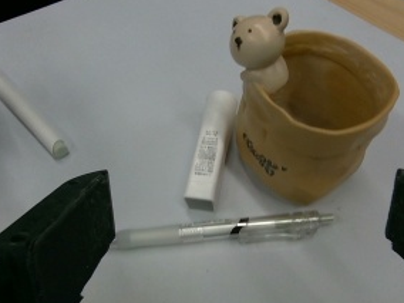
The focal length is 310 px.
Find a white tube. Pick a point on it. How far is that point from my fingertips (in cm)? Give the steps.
Where the fingertips would meet: at (247, 180), depth ≈ 11.2 cm
White tube: at (209, 150), depth ≈ 20.5 cm
Forward = object depth - fingertip depth = 20.5 - 11.2 = 9.3 cm
Right of the fingertips ≈ -1.7 cm
Down from the fingertips ≈ -1.4 cm
Total distance = √(forward² + right² + down²) = √(9.3² + (-1.7)² + (-1.4)²) = 9.6 cm
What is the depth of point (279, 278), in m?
0.178
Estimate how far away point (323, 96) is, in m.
0.197
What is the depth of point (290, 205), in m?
0.203
